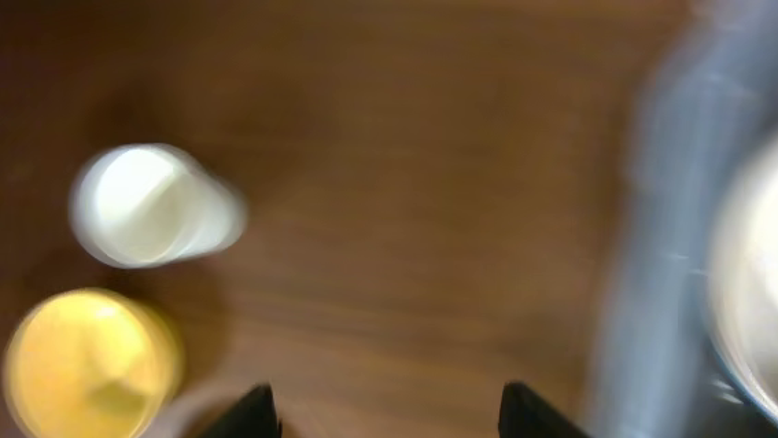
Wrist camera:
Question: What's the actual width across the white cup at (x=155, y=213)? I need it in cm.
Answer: Roughly 7.6 cm.

